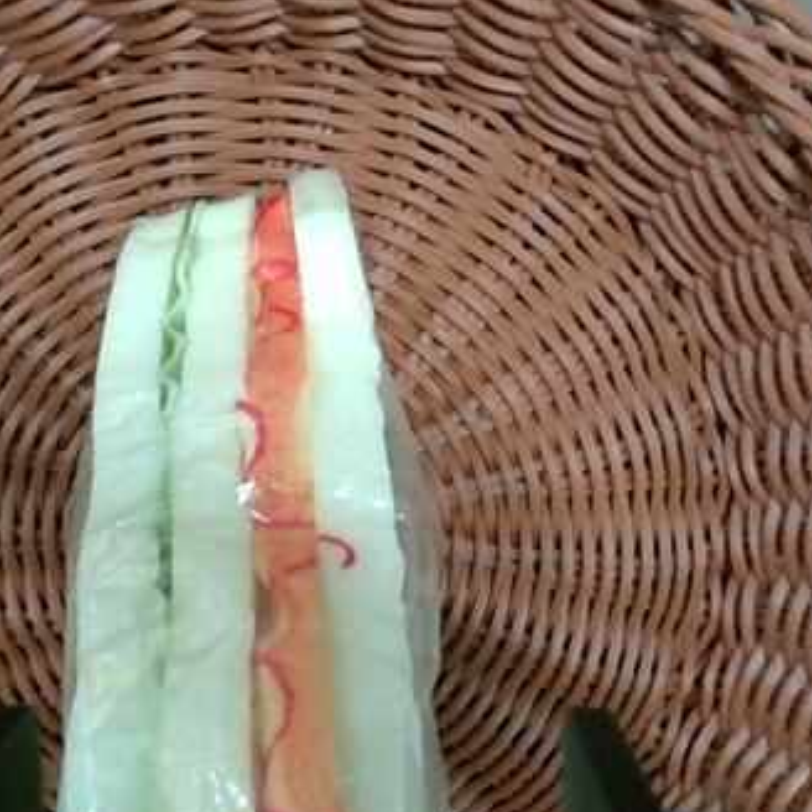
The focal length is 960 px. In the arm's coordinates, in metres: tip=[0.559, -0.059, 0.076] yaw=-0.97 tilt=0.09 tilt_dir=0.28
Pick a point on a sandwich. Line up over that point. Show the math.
Sandwich: pixel (251, 632)
Spot straight below the gripper: (309, 731)
Error right in the picture ≈ -0.007 m
Error up in the picture ≈ 0.025 m
Picture right, in the arm's axes = (cos(yaw), sin(yaw)) = (cos(-0.97), sin(-0.97)) = (0.565, -0.825)
Picture up, in the arm's axes = (-sin(yaw), cos(yaw)) = (0.825, 0.565)
Move = error right × picture right + error up × picture up = -0.007 × (0.565, -0.825) + 0.025 × (0.825, 0.565) = (0.017, 0.020) m
Target = tip + move = (0.559, -0.059) + (0.017, 0.020) = (0.576, -0.039) m
Distance to move = √(0.017² + 0.020²) = 0.026 m
Lined up to begin with (within 0.02 m)? 0.026 ≥ 0.02, so no
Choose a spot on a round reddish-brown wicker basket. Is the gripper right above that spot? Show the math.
Round reddish-brown wicker basket: pixel (696, 360)
Spot straight below the gripper: (309, 731)
Error right in the picture ≈ 0.088 m
Error up in the picture ≈ 0.061 m
Picture right, in the arm's axes = (cos(yaw), sin(yaw)) = (cos(-0.97), sin(-0.97)) = (0.565, -0.825)
Picture up, in the arm's axes = (-sin(yaw), cos(yaw)) = (0.825, 0.565)
Move = error right × picture right + error up × picture up = 0.088 × (0.565, -0.825) + 0.061 × (0.825, 0.565) = (0.100, -0.038) m
Target = tip + move = (0.559, -0.059) + (0.100, -0.038) = (0.659, -0.097) m
Distance to move = √(0.100² + (-0.038)²) = 0.107 m
Lined up (within 0.02 m)? 0.107 ≥ 0.02, so no
